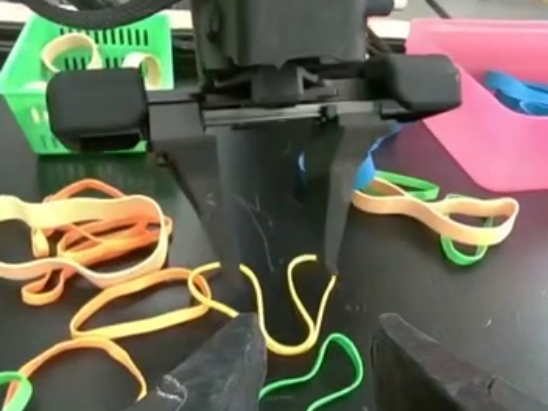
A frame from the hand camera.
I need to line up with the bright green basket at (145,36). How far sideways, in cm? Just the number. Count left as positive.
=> 13
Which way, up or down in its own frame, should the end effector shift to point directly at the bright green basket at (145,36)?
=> up
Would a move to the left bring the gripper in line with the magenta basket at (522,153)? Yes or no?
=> No.
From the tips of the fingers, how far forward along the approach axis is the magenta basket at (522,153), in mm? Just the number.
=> 260
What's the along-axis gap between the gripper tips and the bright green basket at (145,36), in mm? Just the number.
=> 387
